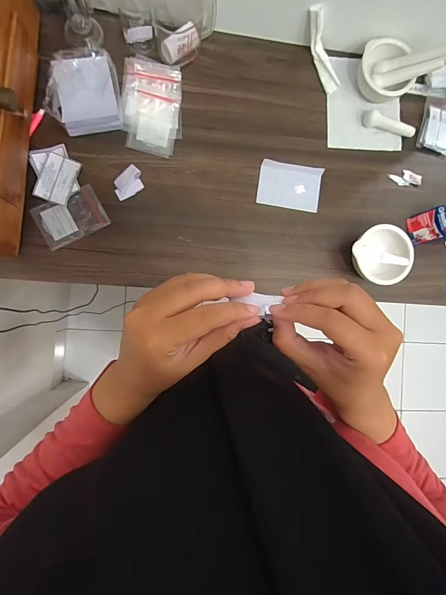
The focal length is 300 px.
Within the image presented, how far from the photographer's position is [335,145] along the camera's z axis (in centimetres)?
54.4

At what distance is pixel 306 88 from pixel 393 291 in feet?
1.308

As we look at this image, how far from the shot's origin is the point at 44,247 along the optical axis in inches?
18.91

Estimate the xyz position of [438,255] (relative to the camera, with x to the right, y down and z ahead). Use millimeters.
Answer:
(392, -78, 554)

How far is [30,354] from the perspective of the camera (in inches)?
34.99

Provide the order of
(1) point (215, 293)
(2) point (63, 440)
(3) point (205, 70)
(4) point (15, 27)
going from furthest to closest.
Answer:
(3) point (205, 70) > (4) point (15, 27) > (2) point (63, 440) > (1) point (215, 293)

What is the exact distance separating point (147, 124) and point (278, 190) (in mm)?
241

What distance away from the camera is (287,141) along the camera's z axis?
1.763 ft

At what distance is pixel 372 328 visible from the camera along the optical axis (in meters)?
0.188

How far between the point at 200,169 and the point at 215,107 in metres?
0.111

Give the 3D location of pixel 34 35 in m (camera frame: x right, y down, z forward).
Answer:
(-0.275, -0.384, 0.442)

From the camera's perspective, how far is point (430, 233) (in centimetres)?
53.0

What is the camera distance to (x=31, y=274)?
1.540ft

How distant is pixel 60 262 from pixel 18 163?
0.148m

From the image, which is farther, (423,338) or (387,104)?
(423,338)

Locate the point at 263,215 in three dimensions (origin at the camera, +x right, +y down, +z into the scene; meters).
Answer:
(0.070, -0.144, 0.529)

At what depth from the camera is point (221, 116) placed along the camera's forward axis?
522 millimetres

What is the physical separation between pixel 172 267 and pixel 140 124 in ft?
0.780

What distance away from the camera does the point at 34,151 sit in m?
0.469

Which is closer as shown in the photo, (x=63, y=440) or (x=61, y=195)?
(x=63, y=440)

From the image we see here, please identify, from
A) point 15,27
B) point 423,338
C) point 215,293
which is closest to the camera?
point 215,293

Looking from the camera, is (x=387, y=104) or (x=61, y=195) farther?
(x=387, y=104)

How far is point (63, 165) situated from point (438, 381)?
5.588 ft
